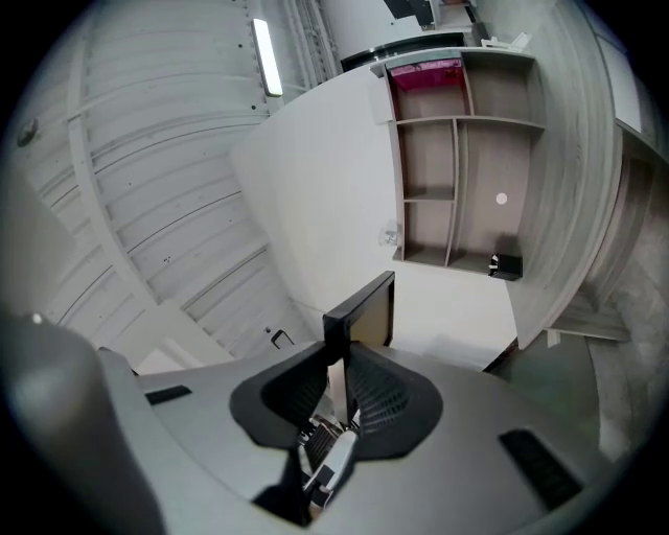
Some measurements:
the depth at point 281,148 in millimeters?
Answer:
867
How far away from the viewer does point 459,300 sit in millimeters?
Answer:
795
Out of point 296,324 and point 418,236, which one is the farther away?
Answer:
point 296,324
